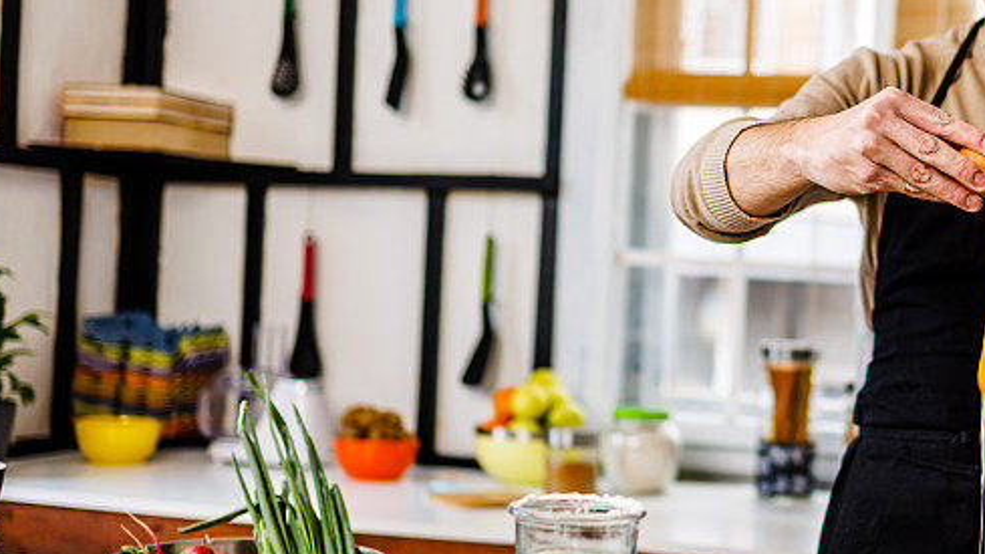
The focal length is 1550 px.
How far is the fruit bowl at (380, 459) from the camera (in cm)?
325.6
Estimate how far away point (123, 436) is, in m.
3.36
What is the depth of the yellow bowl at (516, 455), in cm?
323.4
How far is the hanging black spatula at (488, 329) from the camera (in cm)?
351.2
